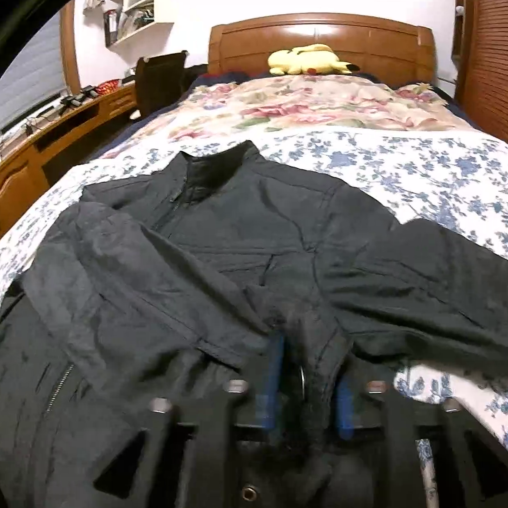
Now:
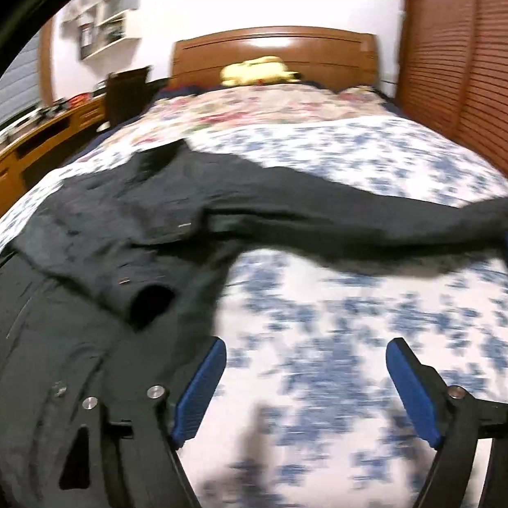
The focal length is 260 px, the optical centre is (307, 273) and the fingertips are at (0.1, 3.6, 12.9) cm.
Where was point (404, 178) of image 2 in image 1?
out of view
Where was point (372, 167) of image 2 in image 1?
[497, 215]
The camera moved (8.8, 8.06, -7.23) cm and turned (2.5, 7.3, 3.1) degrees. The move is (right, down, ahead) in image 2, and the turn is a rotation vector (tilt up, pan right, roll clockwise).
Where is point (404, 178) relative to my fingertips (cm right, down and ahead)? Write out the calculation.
In image 1: out of view, so can't triangulate
Depth by eye ≈ 28.6 cm
Right of the camera ≈ 11.8 cm
Down from the camera ≈ -11.5 cm
From the fingertips = (right, down, depth) - fingertips = (11.8, -11.5, 28.6) - (0.1, 3.6, 12.9) = (11.7, -15.1, 15.7) cm
Is that point where the fingertips would close? no
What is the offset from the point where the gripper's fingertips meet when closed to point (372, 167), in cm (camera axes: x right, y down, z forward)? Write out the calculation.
In image 1: (497, 215)
Lens distortion: too large to triangulate
Depth by eye ≈ 31.0 cm
Right of the camera ≈ 8.4 cm
Down from the camera ≈ -13.7 cm
From the fingertips = (right, down, depth) - fingertips = (8.4, -13.7, 31.0) - (0.1, 3.6, 12.9) = (8.3, -17.3, 18.1) cm
Is that point where the fingertips would close? no
